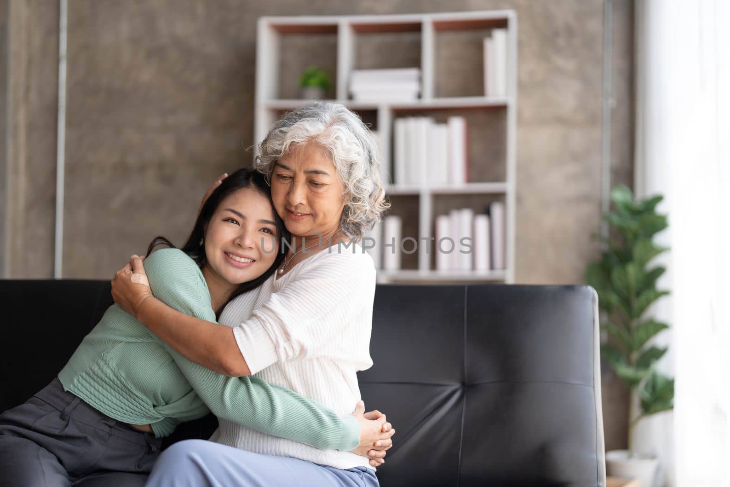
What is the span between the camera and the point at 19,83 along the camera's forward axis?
13.5 feet

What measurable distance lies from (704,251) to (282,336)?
173 centimetres

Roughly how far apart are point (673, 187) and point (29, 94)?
3.53 meters

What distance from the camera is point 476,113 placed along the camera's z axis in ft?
12.1

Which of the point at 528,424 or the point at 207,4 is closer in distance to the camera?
the point at 528,424

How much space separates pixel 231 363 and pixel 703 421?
1.82 meters

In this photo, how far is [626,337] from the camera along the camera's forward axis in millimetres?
3211

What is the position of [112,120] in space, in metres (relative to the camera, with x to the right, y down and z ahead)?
(-1.45, -0.71, 4.01)

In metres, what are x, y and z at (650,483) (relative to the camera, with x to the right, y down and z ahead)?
(1.24, 1.04, 3.04)

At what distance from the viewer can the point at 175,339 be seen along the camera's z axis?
1.46m

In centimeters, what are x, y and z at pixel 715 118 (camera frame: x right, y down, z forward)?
(114, -41, 228)

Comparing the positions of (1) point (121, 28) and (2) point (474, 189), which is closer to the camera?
(2) point (474, 189)

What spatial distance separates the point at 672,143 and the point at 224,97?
2321mm

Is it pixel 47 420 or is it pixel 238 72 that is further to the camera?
pixel 238 72

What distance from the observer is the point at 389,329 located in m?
1.90

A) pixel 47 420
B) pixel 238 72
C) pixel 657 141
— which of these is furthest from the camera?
pixel 238 72

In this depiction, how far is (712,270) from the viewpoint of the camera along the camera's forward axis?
236cm

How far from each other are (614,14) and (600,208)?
1.00 meters

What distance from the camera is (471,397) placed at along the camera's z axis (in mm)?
1823

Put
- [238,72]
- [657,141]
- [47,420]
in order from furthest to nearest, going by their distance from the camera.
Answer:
[238,72], [657,141], [47,420]

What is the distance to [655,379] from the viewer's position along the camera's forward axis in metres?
3.11

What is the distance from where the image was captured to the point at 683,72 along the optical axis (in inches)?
112

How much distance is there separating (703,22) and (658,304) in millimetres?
1335
